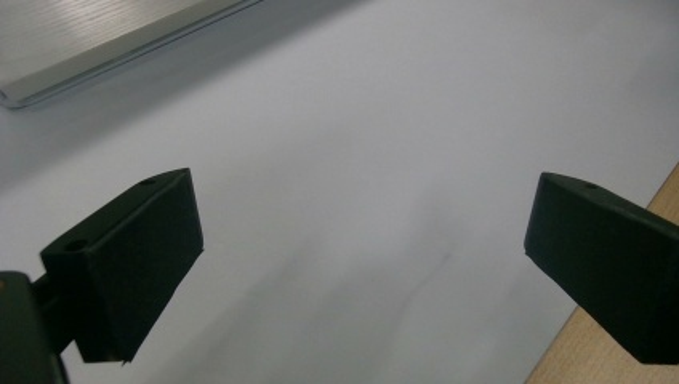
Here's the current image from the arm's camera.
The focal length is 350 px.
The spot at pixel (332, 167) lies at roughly 16 cm from the camera.
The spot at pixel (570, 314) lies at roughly 13 cm from the camera.
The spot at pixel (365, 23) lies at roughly 22 cm from the camera.
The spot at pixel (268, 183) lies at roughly 15 cm from the camera.
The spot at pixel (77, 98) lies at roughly 18 cm from the camera.
